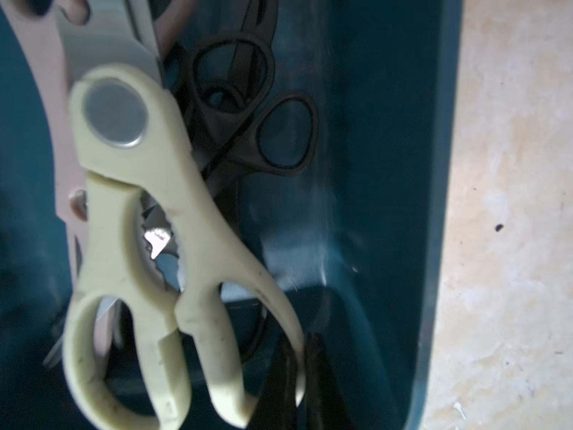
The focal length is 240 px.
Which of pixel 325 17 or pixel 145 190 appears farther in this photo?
pixel 325 17

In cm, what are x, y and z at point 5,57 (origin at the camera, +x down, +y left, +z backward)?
(-5.5, 10.5, -9.2)

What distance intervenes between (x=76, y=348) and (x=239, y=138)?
0.089 meters

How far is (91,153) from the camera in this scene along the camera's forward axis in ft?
0.217

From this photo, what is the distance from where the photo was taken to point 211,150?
0.093 m

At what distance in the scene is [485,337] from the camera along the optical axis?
168mm

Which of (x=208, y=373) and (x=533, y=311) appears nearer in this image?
(x=208, y=373)

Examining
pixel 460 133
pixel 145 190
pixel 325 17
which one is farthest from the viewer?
pixel 460 133

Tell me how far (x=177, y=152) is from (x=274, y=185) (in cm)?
5.9

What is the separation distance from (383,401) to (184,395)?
0.245 ft

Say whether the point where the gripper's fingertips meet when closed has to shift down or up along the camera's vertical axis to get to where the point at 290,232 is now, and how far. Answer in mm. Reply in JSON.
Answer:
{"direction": "up", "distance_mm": 41}

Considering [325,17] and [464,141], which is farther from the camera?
[464,141]

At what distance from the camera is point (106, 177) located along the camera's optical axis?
0.070 meters

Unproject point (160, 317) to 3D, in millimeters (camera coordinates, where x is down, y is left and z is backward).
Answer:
(30, 40, -78)

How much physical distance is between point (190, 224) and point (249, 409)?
71 mm

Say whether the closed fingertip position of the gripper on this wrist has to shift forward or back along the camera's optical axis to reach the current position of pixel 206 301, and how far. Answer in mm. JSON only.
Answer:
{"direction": "back", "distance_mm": 17}

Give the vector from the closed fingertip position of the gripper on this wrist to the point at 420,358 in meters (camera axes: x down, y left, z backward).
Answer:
(-0.007, -0.036, 0.017)

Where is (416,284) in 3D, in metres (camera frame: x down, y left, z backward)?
(0.020, -0.041, -0.076)

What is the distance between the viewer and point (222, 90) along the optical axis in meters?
0.098

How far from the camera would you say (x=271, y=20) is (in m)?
0.095

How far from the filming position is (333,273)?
13.3 centimetres

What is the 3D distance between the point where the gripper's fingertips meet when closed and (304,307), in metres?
0.041

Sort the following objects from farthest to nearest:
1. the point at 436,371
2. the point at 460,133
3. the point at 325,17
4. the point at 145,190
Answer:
1. the point at 436,371
2. the point at 460,133
3. the point at 325,17
4. the point at 145,190

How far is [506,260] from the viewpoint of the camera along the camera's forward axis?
155 millimetres

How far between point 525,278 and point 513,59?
13.0 centimetres

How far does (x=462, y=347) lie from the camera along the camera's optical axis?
16.7cm

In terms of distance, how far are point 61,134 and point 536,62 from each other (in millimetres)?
227
